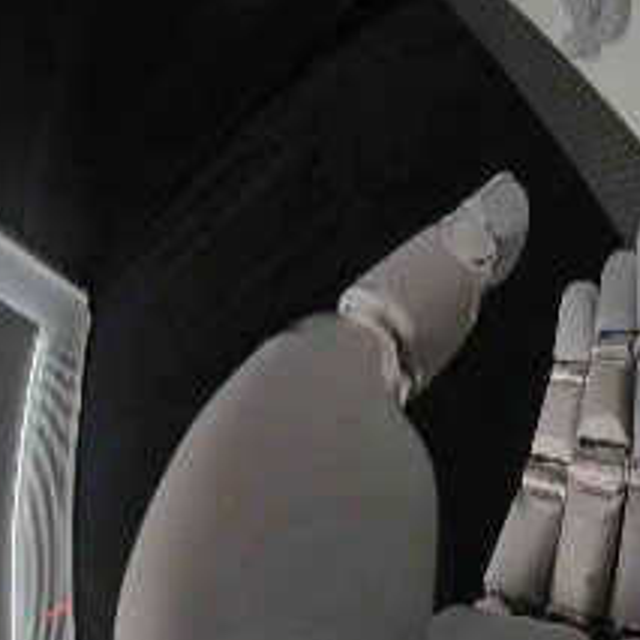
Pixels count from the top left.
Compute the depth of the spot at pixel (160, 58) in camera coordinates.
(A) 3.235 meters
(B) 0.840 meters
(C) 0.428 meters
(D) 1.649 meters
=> B
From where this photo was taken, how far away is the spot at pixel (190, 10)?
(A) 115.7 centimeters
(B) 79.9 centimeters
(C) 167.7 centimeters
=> B
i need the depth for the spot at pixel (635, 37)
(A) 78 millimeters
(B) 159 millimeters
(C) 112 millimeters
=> B
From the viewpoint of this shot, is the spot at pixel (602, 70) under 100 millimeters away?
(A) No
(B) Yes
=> A
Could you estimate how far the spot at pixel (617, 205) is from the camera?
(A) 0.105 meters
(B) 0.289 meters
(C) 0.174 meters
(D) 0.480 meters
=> B
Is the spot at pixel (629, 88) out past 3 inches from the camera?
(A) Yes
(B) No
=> A
